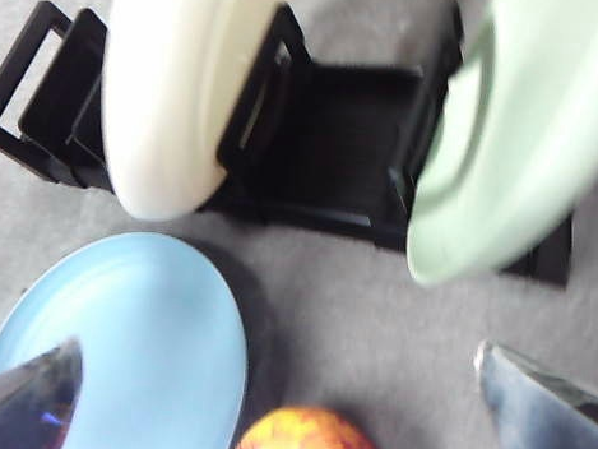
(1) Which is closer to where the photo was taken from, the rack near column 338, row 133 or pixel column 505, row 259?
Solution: pixel column 505, row 259
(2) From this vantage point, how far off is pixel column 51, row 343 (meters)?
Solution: 0.397 m
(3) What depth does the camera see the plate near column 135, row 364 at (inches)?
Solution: 14.3 in
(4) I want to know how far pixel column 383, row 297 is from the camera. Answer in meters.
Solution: 0.322 m
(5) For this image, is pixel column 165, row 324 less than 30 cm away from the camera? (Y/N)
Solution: N
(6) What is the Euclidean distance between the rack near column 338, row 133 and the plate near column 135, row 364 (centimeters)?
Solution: 19.8 cm
